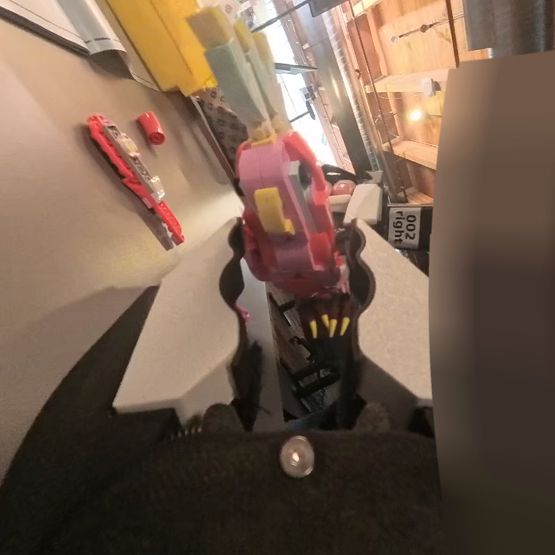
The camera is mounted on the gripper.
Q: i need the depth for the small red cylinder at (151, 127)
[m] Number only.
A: 0.273
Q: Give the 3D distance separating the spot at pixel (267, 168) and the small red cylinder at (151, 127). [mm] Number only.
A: 222
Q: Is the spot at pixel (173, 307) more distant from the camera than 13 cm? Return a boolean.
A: False
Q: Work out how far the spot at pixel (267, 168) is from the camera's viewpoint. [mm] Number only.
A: 107
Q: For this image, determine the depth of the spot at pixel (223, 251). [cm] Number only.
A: 10.9
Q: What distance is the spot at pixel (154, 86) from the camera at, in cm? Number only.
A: 39.2
